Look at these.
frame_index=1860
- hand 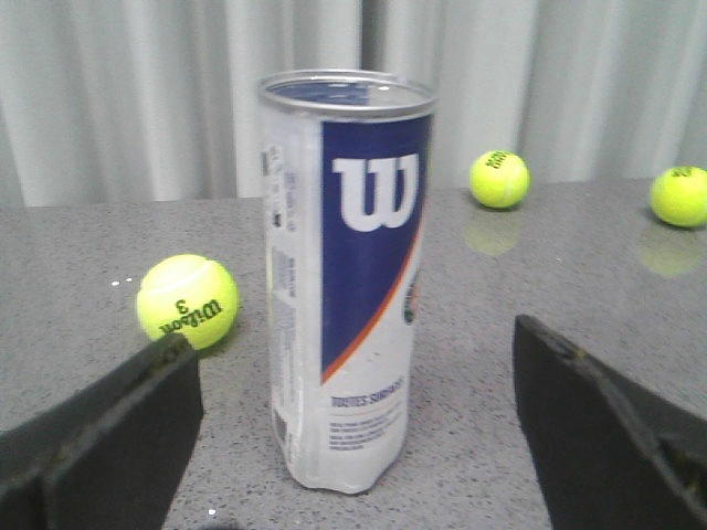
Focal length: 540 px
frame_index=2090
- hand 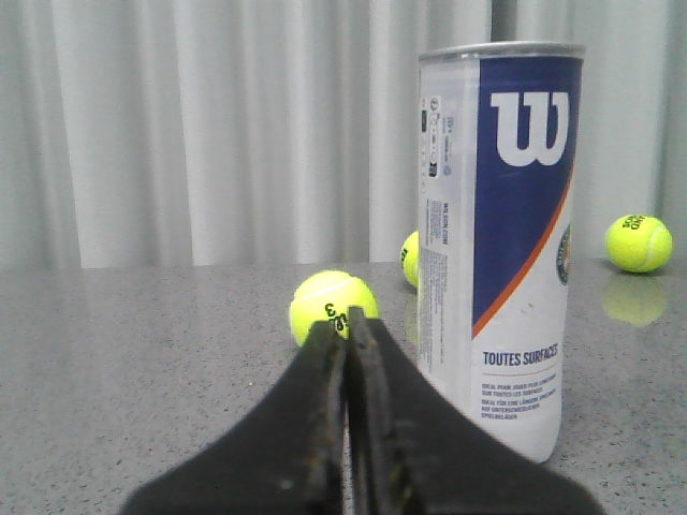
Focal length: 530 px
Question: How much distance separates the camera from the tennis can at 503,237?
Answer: Maybe 0.237 meters.

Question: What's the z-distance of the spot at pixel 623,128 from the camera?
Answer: Roughly 0.643 meters.

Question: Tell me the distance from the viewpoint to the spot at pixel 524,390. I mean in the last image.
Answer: About 0.252 meters.

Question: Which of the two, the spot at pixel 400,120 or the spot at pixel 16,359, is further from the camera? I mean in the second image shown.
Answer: The spot at pixel 400,120 sits farther back.

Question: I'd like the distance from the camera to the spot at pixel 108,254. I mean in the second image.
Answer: 0.661 meters or so.

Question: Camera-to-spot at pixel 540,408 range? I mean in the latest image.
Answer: Somewhere near 0.257 meters.

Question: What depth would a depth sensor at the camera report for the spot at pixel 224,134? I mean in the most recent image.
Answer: 0.638 meters or so.

